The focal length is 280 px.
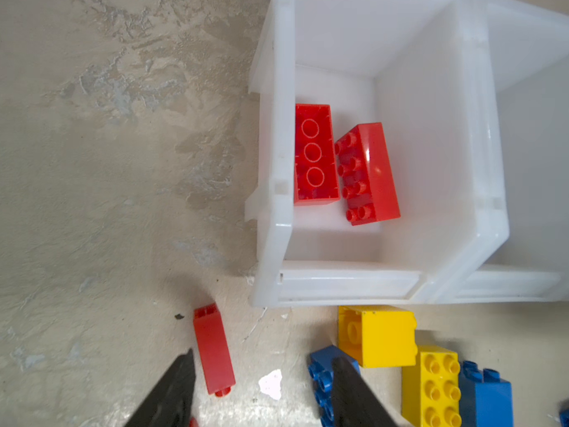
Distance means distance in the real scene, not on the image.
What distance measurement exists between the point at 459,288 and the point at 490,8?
0.540 ft

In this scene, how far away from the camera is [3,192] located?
15.5cm

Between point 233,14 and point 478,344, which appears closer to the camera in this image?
point 233,14

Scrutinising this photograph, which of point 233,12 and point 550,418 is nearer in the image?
point 233,12

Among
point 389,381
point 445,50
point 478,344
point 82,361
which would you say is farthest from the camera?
point 478,344

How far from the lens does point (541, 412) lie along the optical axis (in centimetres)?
25.0

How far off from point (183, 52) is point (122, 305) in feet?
0.56

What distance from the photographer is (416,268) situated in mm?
185

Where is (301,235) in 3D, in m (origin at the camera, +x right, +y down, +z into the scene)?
(0.011, 0.015, 0.205)

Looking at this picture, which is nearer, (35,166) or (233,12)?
(35,166)

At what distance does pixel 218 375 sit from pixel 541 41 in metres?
0.29

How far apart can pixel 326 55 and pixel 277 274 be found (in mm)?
160

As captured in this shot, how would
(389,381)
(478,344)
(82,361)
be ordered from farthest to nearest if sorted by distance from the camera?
(478,344), (389,381), (82,361)

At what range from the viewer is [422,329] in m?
0.23

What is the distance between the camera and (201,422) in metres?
0.17

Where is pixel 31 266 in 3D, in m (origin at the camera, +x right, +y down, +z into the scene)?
(-0.151, 0.030, 0.154)

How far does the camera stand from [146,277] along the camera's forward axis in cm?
17.2

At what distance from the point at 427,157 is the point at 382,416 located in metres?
0.16

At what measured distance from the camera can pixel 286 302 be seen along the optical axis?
164 mm

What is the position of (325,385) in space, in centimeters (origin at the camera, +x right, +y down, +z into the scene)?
(2.4, 9.7, 16.9)

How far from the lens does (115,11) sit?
0.624 feet

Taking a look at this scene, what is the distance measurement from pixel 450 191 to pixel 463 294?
7.4 cm

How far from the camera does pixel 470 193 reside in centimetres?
15.7
